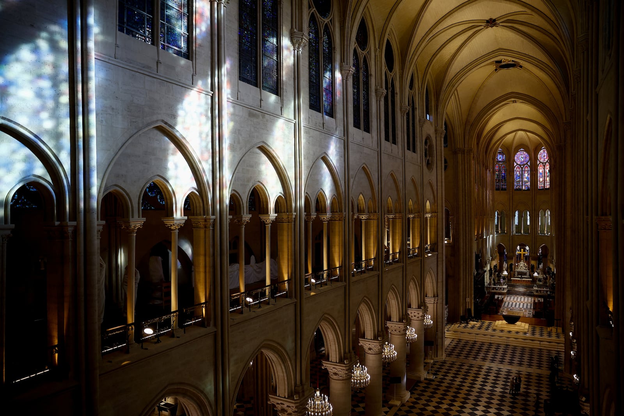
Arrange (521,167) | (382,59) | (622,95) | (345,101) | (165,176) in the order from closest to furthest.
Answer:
(622,95), (165,176), (345,101), (382,59), (521,167)

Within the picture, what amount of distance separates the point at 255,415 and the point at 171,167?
10945mm

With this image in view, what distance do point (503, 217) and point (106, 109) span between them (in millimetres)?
58436

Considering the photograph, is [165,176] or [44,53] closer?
[44,53]

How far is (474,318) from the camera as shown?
33.0m

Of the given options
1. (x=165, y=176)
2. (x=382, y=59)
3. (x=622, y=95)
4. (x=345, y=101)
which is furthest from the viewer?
(x=382, y=59)

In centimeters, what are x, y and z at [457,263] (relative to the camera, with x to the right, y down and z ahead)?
(1095, 416, 3300)

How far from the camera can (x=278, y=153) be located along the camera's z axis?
38.6 feet

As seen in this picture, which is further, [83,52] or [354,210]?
[354,210]

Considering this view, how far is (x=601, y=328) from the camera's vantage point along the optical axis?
9195 millimetres

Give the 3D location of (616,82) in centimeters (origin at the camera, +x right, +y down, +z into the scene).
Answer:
(482, -198, 696)

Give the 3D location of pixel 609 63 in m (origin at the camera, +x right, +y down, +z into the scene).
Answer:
(5.28, -2.56, 7.79)

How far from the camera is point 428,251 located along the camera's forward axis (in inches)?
986

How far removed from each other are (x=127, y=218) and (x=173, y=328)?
2445mm

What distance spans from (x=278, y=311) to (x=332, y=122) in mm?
6662

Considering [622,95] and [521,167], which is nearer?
[622,95]

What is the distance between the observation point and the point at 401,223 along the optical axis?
67.8ft

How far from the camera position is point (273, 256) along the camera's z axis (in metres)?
20.8

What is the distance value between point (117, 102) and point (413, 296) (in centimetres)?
1831

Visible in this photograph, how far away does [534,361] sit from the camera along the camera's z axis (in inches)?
970

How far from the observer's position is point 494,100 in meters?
31.6

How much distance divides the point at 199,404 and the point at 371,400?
9.47 meters

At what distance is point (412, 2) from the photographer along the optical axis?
18406mm
